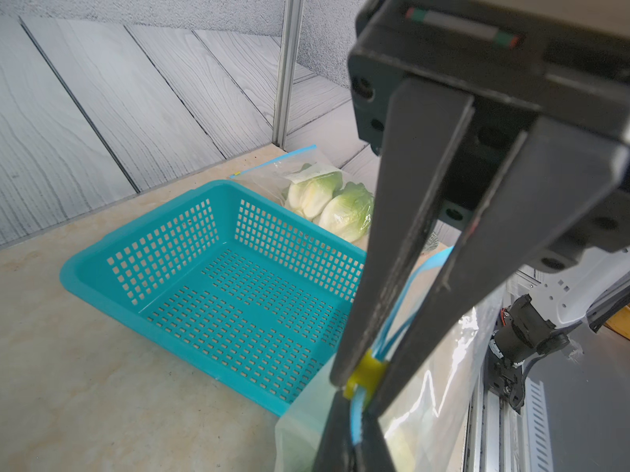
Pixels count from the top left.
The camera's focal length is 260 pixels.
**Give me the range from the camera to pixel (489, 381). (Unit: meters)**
0.39m

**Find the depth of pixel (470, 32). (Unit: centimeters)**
6cm

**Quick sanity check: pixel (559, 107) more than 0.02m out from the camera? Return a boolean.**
True

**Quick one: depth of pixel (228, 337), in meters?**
0.38m

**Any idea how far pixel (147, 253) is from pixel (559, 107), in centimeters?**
41cm

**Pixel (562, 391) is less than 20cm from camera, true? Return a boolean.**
False

